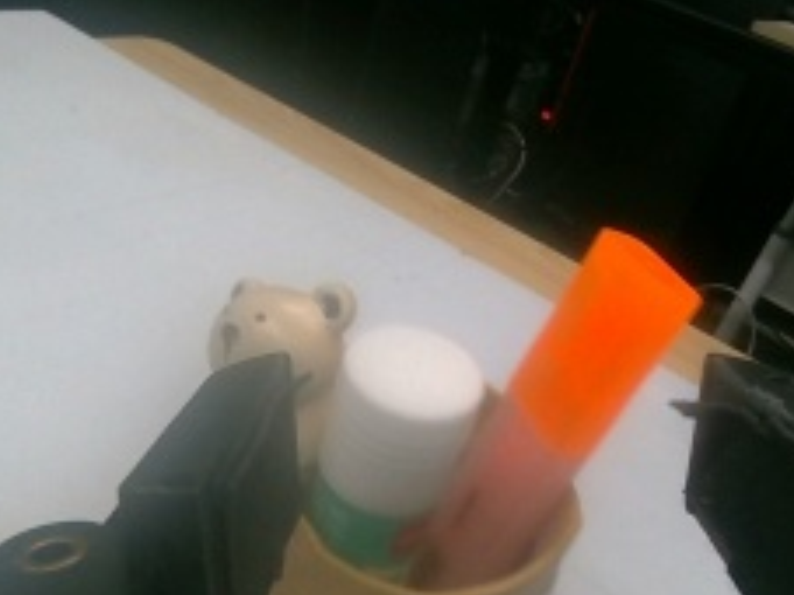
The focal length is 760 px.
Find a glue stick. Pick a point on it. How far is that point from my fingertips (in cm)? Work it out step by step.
Where the fingertips would meet: at (495, 432), depth ≈ 11.2 cm
Glue stick: at (624, 309), depth ≈ 14.0 cm
Ahead = object depth − fingertip depth = 14.0 − 11.2 = 2.8 cm
Right of the fingertips ≈ 2.6 cm
Down from the fingertips ≈ -2.1 cm
Total distance = √(ahead² + right² + down²) = √(2.8² + 2.6² + (-2.1)²) = 4.4 cm
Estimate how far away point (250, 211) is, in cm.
39.6
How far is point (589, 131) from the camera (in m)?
1.791
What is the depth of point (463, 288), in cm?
38.7
